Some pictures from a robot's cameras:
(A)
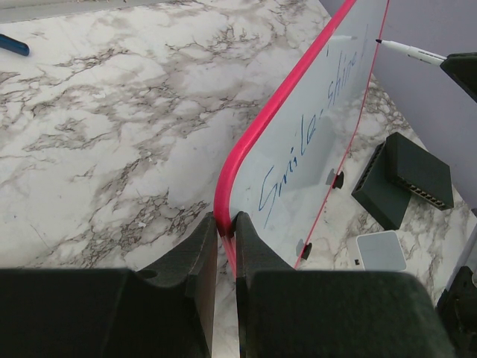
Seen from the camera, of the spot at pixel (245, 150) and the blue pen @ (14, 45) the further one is the blue pen @ (14, 45).
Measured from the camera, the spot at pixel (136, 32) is 0.429 m away.
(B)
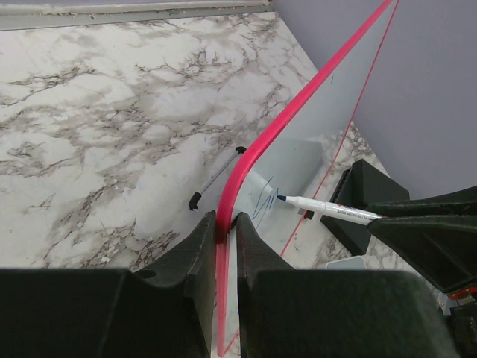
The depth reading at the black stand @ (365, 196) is 0.542 m.
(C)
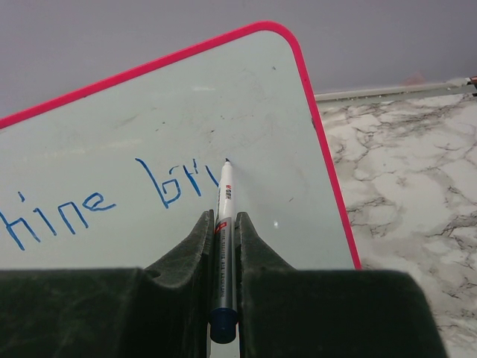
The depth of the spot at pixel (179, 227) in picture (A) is 0.359 m.
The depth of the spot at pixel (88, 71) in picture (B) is 0.391 m.
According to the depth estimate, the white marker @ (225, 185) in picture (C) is 0.169 m from the camera.
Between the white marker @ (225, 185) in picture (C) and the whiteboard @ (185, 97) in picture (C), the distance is 0.068 m.
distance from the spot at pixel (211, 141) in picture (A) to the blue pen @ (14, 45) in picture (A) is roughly 0.254 m
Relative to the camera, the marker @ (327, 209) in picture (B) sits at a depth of 0.209 m.
